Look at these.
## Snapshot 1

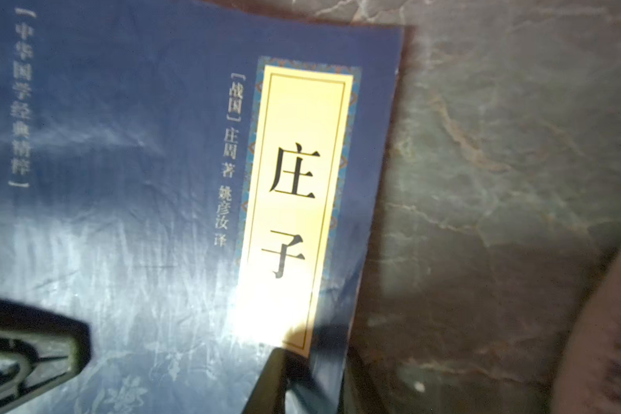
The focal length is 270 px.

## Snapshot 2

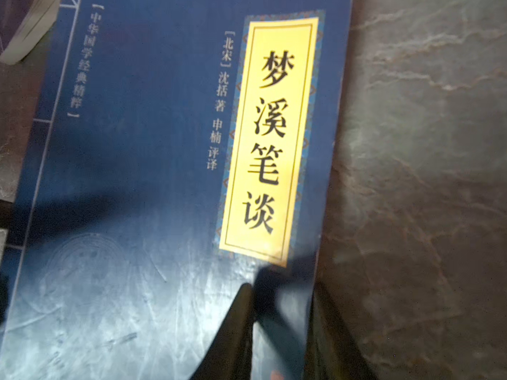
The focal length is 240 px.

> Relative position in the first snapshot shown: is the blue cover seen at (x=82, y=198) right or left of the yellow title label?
Left
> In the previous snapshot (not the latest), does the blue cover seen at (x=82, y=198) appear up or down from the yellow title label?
Down
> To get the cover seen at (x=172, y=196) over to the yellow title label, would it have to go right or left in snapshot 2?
Right
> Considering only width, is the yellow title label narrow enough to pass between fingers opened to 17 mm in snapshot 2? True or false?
False
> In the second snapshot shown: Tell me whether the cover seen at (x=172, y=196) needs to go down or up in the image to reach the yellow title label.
Up
